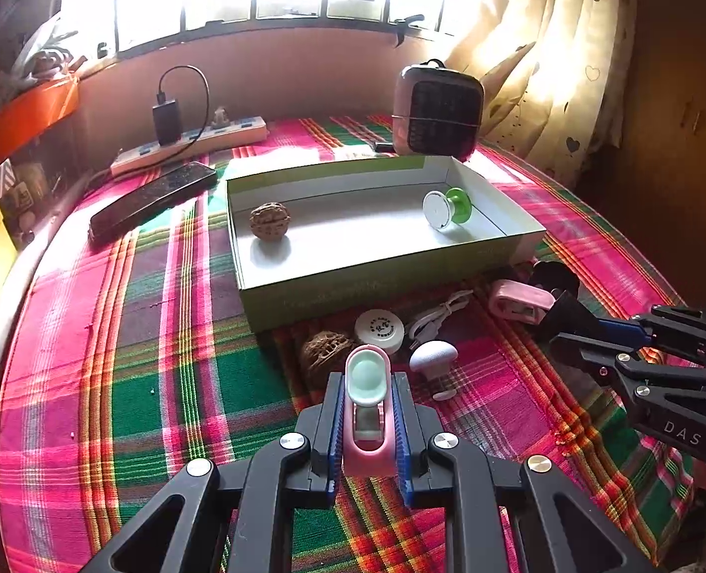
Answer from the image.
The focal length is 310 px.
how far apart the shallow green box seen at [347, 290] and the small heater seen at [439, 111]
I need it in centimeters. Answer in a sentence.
A straight line from the shallow green box seen at [347, 290] to the small heater seen at [439, 111] would be 28.6 centimeters long.

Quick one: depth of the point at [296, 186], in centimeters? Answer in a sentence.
In this image, the depth of the point at [296, 186] is roughly 27.3 centimeters.

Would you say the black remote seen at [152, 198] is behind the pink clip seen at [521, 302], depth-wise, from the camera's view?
yes

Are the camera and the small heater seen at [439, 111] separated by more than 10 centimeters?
yes

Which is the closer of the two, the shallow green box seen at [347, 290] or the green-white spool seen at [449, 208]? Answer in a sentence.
In this photo, of the shallow green box seen at [347, 290] and the green-white spool seen at [449, 208], the one closer to the camera is the shallow green box.

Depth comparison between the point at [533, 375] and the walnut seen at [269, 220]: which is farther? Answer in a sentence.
As for the point at [533, 375] and the walnut seen at [269, 220], the farther away is the walnut seen at [269, 220].

